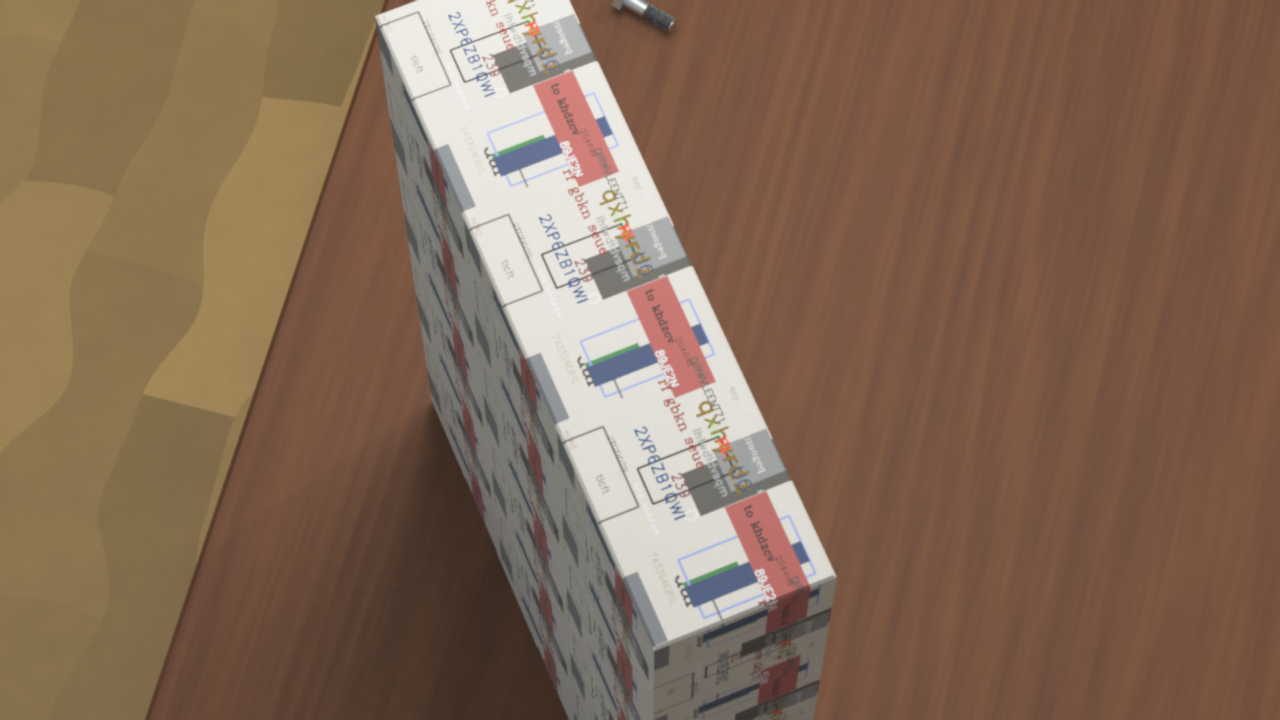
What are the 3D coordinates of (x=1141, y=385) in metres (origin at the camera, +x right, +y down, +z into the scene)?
(0.176, 0.009, 1.258)

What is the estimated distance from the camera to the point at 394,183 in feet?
4.221

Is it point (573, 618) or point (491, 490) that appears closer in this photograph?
point (573, 618)

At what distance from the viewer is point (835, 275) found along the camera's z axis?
1273 mm

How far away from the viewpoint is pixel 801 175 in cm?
128.8

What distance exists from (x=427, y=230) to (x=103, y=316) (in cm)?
94.2

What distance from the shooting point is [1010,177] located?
1.288m

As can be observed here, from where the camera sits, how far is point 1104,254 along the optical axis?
50.25 inches

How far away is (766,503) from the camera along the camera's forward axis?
930 mm

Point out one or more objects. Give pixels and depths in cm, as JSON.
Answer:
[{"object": "bolt", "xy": [647, 13], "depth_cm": 130.5}]

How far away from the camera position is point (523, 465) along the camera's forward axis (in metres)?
1.048

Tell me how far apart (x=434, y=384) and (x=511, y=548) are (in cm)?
7.5

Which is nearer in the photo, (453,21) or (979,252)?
(453,21)

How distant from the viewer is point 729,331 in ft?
4.151

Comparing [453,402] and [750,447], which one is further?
[453,402]

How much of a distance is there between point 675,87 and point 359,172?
11.9cm

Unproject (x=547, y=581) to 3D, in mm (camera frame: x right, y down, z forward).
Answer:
(-29, 68, 1107)

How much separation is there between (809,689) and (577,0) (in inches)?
15.06
